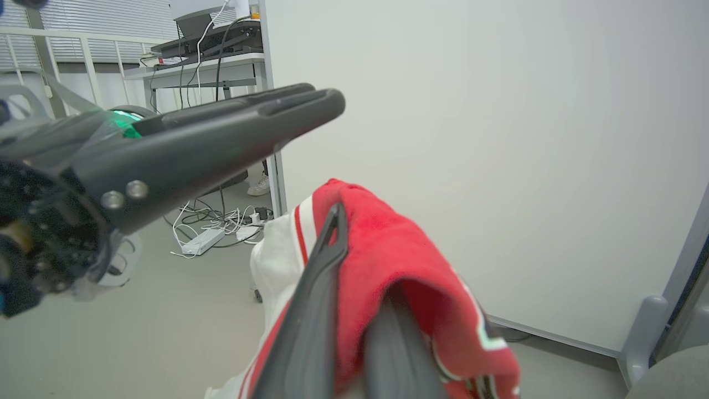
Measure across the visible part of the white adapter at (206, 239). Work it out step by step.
Actual span ≈ 19.8 cm
Opposite edges: (185, 254), (223, 229)
Apparent span = √((223 − 185)² + (254 − 229)²) = 45 px
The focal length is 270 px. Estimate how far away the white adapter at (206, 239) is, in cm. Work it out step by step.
Depth = focal length × actual span / apparent span = 270 × 19.8 / 45 = 118.8 cm
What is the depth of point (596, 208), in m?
0.518
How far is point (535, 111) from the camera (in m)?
0.518
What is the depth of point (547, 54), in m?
0.479
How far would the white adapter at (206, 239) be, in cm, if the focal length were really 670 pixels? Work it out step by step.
Depth = focal length × actual span / apparent span = 670 × 19.8 / 45 = 294.8 cm
